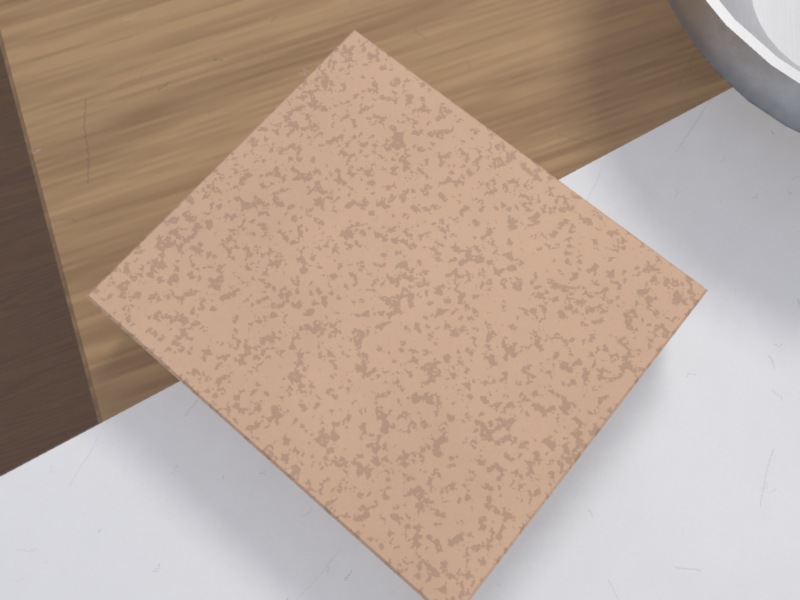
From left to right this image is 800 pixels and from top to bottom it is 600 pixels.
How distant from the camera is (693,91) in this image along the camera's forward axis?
0.908 feet

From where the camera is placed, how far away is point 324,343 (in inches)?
8.39

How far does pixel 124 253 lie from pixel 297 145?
7.3 centimetres

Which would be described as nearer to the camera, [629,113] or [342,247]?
[342,247]

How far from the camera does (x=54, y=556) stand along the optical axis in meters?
0.23

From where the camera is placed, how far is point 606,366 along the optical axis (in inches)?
8.32

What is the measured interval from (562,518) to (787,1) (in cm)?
19.8

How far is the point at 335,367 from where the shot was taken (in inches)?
8.31

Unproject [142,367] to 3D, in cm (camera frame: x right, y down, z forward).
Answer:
(-8.0, 2.1, 24.8)

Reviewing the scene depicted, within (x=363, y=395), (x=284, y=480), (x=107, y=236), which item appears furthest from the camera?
(x=107, y=236)

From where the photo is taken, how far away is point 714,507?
236 mm

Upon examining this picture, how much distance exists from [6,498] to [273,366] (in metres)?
0.10

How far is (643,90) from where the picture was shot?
0.909 ft

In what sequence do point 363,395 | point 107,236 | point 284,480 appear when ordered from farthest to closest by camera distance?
point 107,236, point 284,480, point 363,395

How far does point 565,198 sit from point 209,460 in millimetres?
130

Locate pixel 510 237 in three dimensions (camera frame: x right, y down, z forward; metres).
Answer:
(0.031, -0.017, 0.222)

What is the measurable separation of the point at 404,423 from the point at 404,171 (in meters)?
0.07

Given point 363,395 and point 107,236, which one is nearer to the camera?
point 363,395

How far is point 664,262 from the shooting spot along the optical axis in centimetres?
22.0

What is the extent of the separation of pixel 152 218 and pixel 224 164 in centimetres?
4.8

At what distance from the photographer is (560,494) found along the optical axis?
237 millimetres

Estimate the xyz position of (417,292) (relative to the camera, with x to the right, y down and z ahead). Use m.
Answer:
(0.005, -0.002, 0.217)
